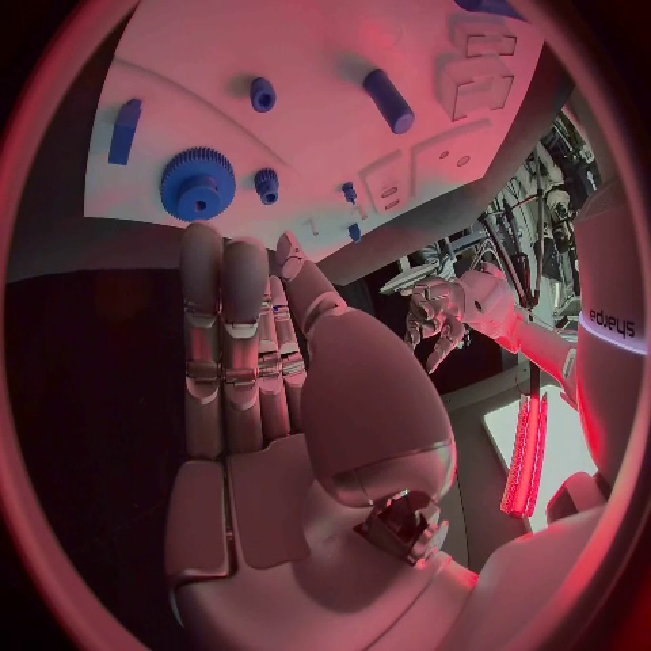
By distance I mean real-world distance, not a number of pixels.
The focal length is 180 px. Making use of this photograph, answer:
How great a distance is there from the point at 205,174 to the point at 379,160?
0.564ft

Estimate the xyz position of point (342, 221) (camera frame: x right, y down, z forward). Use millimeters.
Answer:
(34, -133, 273)

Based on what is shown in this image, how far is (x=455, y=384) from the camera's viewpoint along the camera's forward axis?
239.3cm

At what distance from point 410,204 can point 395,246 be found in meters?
0.23

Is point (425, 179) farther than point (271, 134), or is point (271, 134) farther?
point (425, 179)

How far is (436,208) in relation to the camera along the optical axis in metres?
0.32

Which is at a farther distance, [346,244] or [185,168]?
[346,244]

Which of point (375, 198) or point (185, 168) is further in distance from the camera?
point (375, 198)

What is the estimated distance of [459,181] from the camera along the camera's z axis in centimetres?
22.1

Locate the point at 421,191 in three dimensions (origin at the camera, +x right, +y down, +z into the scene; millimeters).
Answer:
(162, -173, 240)

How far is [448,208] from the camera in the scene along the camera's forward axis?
1.097 ft

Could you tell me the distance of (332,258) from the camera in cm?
42.8

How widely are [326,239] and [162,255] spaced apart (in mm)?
256

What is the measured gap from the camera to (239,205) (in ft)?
0.52

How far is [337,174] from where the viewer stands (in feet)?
0.56

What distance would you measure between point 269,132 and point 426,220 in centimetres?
41.7

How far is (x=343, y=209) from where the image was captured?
24.2cm

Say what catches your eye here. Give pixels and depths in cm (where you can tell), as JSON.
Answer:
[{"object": "blue block", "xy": [126, 129]}, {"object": "small gear", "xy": [267, 183], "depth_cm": 13.4}, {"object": "large blue gear", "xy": [198, 183], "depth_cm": 9.6}]
